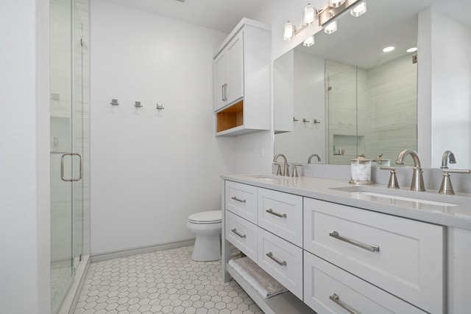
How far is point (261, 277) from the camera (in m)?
1.45
